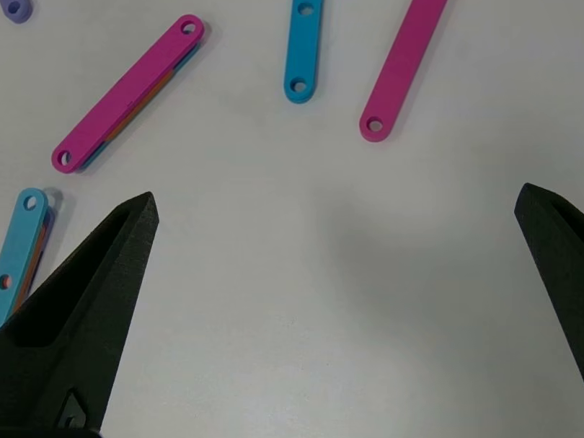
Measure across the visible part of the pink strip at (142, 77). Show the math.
Real span: about 12.9 cm
Opposite edges: (56, 169), (199, 18)
Span in the image = sqrt((199 - 56)^2 + (169 - 18)^2) = 208 px
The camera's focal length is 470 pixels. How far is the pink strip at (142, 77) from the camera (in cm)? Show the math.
Distance = focal length * real span / span in the image = 470 * 12.9 / 208 = 29.1 cm
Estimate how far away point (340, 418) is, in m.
0.24
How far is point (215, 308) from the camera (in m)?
0.27
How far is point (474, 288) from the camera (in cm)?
24.2
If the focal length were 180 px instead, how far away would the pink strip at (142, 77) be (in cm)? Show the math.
Distance = focal length * real span / span in the image = 180 * 12.9 / 208 = 11.2 cm
